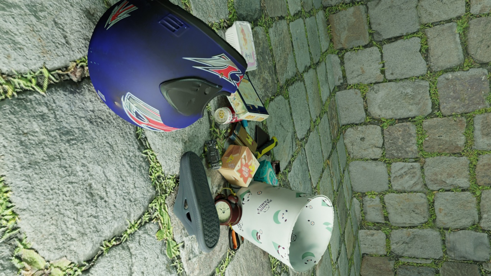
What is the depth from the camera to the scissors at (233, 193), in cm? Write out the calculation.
Opposite edges: (232, 184), (237, 250)
Physical size across the view ≈ 21.2 cm
Apparent size = √((237 - 232)² + (250 - 184)²) = 66 px
Focal length ≈ 350 px
Depth = focal length · physical size / apparent size = 350 · 21.2 / 66 = 112.4 cm
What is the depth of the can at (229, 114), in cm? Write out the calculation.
Opposite edges: (214, 112), (241, 120)
Physical size across the view ≈ 9.4 cm
Apparent size = √((241 - 214)² + (120 - 112)²) = 28 px
Depth = focal length · physical size / apparent size = 350 · 9.4 / 28 = 117.5 cm
